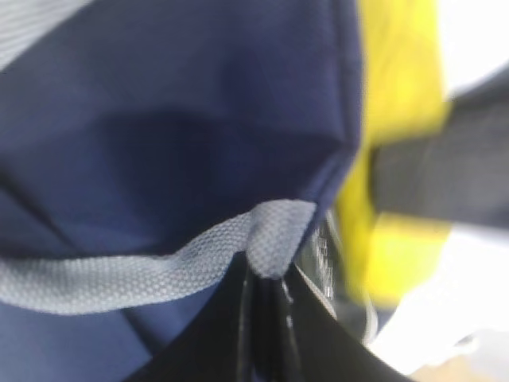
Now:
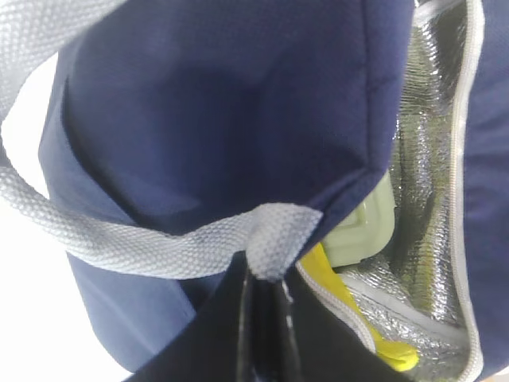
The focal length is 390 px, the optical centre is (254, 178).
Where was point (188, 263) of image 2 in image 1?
moved
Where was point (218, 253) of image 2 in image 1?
moved
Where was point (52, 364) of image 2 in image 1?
out of view
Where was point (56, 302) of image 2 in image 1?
out of view
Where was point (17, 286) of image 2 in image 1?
out of view
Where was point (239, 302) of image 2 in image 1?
on the gripper
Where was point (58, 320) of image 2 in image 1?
out of view
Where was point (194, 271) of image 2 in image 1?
moved
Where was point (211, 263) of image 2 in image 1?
moved
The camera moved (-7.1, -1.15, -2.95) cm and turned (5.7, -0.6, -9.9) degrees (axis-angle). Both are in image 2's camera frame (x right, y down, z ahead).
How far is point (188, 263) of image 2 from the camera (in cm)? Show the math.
Same point in image 1: it moved, so can't triangulate
Depth by eye ≈ 12.0 cm
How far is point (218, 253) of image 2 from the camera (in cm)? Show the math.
Same point in image 1: it moved, so can't triangulate
Depth by eye ≈ 12.0 cm
